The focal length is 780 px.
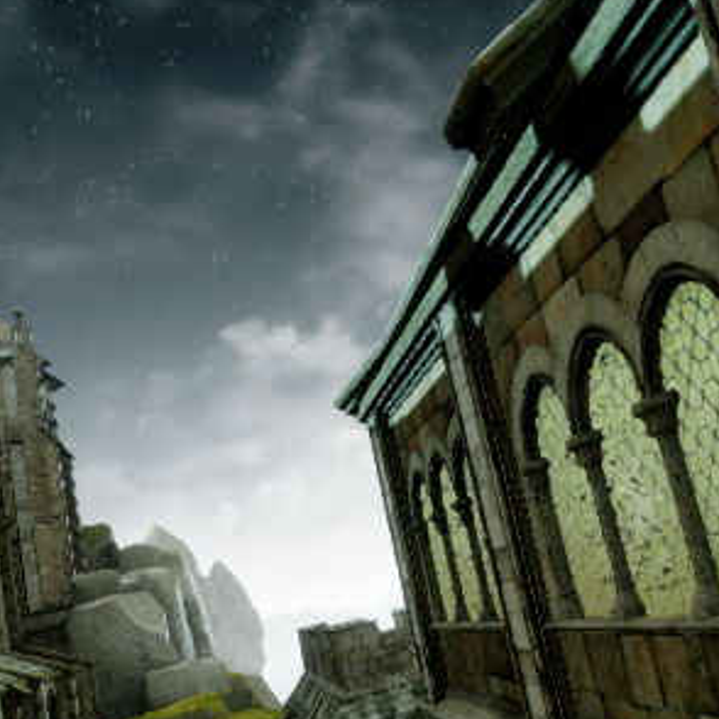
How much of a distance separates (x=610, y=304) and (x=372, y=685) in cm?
2220

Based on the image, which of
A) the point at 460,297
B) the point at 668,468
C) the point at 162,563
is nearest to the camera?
the point at 668,468

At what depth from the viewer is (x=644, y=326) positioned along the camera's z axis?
4234 mm

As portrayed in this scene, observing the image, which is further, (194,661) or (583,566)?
(194,661)

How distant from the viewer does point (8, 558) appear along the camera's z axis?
4124 cm

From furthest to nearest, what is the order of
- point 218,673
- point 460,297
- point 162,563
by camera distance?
point 162,563, point 218,673, point 460,297

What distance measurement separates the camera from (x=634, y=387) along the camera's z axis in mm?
11465

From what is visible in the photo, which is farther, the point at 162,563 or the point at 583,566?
the point at 162,563

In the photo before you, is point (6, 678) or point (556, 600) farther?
point (6, 678)

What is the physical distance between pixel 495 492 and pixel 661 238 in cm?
302

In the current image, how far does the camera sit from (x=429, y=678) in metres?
9.65

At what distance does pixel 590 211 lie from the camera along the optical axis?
469cm

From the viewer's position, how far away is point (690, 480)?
161 inches

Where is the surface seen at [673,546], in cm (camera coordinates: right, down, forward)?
(465, 276, 1071)

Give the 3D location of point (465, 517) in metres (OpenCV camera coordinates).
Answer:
(1.14, 1.63, 7.85)

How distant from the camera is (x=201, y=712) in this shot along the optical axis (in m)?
35.8

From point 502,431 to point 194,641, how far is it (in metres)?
47.7

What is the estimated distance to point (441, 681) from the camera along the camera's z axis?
30.9 feet

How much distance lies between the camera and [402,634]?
125ft

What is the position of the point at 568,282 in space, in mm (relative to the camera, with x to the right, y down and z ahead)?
(1419, -501, 5075)

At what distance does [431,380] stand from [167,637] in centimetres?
4057

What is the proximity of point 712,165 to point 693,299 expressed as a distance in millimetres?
798

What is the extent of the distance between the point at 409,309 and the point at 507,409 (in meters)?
1.78
